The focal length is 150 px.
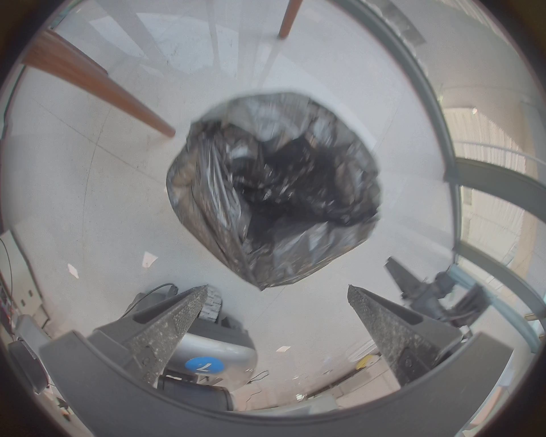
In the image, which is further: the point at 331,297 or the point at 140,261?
the point at 331,297

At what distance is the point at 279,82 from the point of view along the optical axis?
0.32 m

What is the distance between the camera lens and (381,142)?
455 millimetres

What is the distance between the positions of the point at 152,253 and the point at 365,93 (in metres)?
0.90

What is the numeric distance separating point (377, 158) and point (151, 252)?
863 mm

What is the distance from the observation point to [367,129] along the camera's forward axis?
16.66 inches

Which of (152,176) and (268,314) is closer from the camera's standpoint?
(152,176)

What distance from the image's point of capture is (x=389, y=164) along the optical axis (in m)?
0.50

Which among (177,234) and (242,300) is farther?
(242,300)

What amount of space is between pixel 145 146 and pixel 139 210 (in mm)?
183

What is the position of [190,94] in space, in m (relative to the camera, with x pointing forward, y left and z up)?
(0.275, 0.211, 0.313)

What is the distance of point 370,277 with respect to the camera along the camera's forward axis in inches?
27.96

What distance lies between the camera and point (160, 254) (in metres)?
0.39

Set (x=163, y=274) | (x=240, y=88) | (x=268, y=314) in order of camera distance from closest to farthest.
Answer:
(x=240, y=88), (x=163, y=274), (x=268, y=314)

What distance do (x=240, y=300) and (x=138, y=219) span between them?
0.45 m

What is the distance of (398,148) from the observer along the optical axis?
48.3cm

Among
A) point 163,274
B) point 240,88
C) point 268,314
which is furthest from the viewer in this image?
point 268,314

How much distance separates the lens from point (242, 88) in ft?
0.99

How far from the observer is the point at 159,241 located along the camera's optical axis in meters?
0.38

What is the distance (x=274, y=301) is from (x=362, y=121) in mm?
767

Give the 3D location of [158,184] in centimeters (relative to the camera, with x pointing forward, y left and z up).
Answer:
(33.1, 31.0, 9.0)

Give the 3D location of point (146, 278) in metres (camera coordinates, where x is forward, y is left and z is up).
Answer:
(0.397, 0.447, -0.215)

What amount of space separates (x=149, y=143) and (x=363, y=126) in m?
0.66
